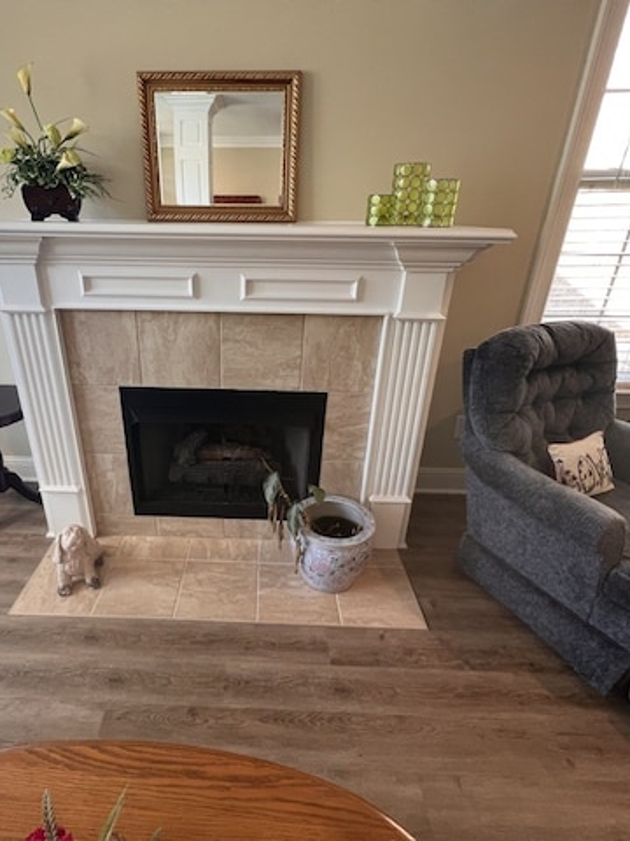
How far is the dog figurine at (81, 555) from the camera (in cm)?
185.6
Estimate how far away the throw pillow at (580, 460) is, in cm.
175.5
